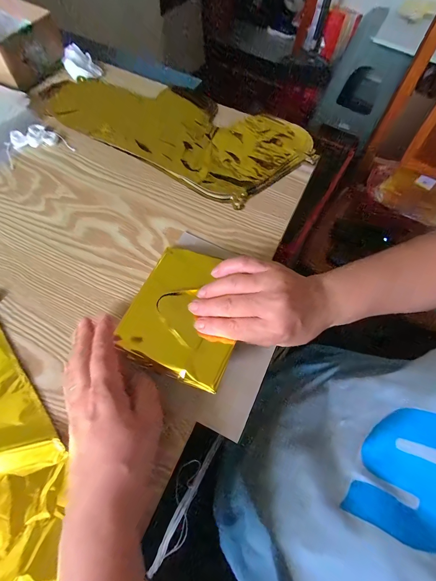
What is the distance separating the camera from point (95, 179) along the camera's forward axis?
40.4cm

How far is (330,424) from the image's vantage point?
0.266m

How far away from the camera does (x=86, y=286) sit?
330 mm

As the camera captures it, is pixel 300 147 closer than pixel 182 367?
No

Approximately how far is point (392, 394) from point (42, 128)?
569 millimetres

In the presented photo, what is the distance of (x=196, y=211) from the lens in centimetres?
38.9

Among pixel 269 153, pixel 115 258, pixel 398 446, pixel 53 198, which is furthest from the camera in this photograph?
pixel 269 153

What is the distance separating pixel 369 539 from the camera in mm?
154

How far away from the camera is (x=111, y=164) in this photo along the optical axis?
1.372ft

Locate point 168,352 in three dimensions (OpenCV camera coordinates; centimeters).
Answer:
(-4.8, 6.0, 27.0)

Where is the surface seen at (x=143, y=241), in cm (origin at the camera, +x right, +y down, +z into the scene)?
(-9.7, -6.4, 36.2)

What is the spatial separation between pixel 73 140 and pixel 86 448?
440 millimetres

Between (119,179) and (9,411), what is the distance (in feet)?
1.037

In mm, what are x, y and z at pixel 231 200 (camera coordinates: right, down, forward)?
(19, -129, 396)

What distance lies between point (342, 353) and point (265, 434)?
0.446 ft

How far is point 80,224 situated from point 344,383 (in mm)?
373

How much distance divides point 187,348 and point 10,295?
22.1 centimetres

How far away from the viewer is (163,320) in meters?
0.291

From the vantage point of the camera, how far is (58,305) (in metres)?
0.318

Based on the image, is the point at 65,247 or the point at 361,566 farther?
the point at 65,247

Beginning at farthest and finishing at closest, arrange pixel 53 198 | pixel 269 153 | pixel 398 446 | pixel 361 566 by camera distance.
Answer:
pixel 269 153, pixel 53 198, pixel 398 446, pixel 361 566

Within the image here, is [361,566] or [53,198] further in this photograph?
[53,198]

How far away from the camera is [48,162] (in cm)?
41.4
